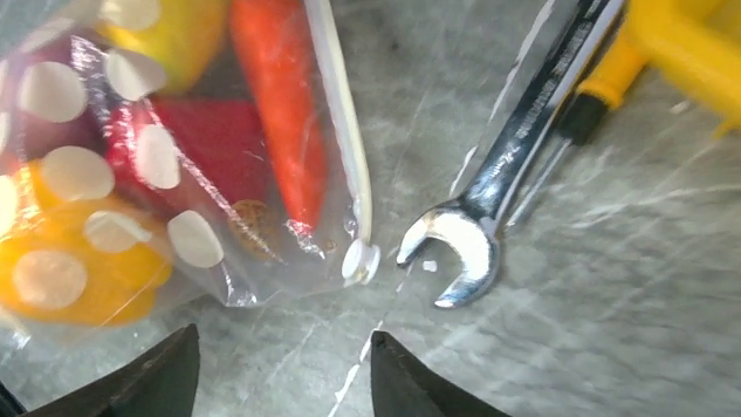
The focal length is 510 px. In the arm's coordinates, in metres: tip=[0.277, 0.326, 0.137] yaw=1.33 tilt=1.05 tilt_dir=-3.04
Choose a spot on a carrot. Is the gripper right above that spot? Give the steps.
Carrot: at (269, 29)
Where the gripper would land: (416, 333)
Offset right in the picture ≈ -0.058 m
Offset up in the picture ≈ 0.153 m
Picture right, in the arm's axes = (cos(yaw), sin(yaw)) = (cos(1.33), sin(1.33)) = (0.238, 0.971)
Picture up, in the arm's axes = (-sin(yaw), cos(yaw)) = (-0.971, 0.238)
Move = offset right × picture right + offset up × picture up = -0.058 × (0.238, 0.971) + 0.153 × (-0.971, 0.238) = (-0.162, -0.020) m
New position = tip + move = (0.277, 0.326) + (-0.162, -0.020) = (0.115, 0.306) m
Length of the move = √((-0.162)² + (-0.020)²) = 0.163 m
Lined up (within 0.02 m)? 0.163 ≥ 0.02, so no
